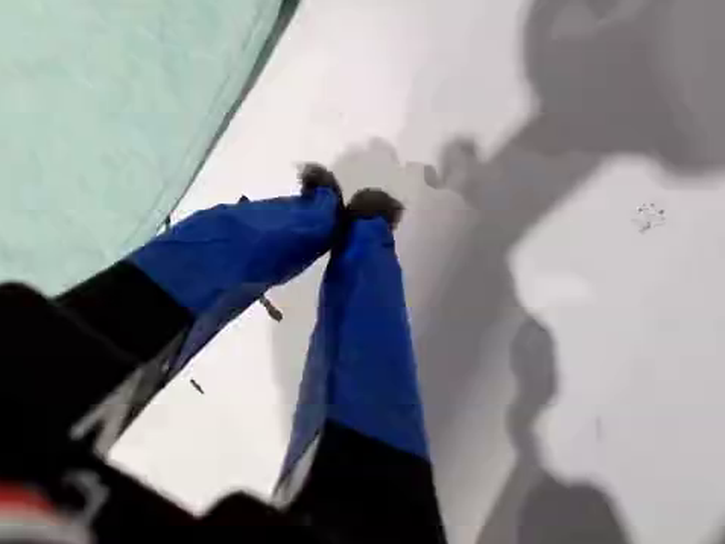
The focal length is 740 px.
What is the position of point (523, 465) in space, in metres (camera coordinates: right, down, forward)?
(0.043, 0.052, 0.203)

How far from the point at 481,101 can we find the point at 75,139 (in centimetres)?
15.1

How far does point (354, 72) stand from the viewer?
21.0 centimetres

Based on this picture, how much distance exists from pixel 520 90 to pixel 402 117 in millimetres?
33

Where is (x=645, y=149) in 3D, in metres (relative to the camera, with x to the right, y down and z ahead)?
(0.066, -0.029, 0.178)

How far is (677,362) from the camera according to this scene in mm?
182

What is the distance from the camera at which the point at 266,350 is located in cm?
23.8

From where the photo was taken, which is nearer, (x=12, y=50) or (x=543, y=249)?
(x=543, y=249)

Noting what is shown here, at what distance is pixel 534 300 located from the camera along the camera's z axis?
0.641ft

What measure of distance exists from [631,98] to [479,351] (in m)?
0.075

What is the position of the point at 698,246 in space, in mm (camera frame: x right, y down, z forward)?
(77, -6, 176)

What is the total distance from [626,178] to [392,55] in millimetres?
70

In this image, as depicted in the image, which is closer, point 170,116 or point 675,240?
point 675,240

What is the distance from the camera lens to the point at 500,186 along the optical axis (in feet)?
0.639

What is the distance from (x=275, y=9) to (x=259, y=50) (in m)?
0.013

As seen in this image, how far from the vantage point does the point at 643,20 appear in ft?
0.569

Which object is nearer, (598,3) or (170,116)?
(598,3)

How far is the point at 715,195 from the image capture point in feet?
0.566

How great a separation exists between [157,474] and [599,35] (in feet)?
0.668

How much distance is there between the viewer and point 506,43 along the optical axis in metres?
0.189

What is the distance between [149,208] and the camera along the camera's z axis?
0.825 feet
